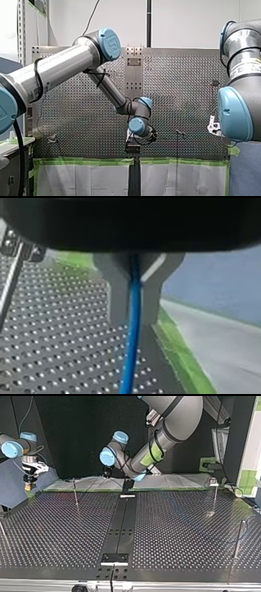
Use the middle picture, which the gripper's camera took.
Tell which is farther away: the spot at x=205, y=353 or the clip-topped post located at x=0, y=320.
spot at x=205, y=353

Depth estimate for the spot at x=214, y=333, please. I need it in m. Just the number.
0.714

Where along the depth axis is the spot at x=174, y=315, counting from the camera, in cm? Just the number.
72.0

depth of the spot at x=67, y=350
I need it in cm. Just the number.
47.6

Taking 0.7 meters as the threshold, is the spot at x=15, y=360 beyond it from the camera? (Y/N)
N.

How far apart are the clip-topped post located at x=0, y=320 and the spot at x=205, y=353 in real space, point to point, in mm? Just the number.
336

